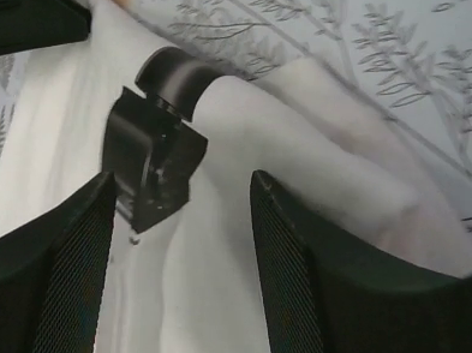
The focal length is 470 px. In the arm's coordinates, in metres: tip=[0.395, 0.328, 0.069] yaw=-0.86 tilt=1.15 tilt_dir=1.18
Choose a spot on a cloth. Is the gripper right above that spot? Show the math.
Cloth: pixel (181, 327)
Spot straight below the gripper: (223, 178)
Offset right in the picture: about -0.015 m
Offset up in the picture: about -0.053 m
Picture right, in the arm's axes = (cos(yaw), sin(yaw)) = (cos(-0.86), sin(-0.86)) = (0.652, -0.758)
Picture up, in the arm's axes = (-sin(yaw), cos(yaw)) = (0.758, 0.652)
Move = offset right * picture right + offset up * picture up = -0.015 * (0.652, -0.758) + (-0.053) * (0.758, 0.652) = (-0.050, -0.023) m
Goal = tip + move = (0.395, 0.328) + (-0.050, -0.023) = (0.345, 0.305) m
Distance to move = sqrt((-0.050)^2 + (-0.023)^2) = 0.055 m
Lined up (within 0.02 m)? 0.055 >= 0.02, so no
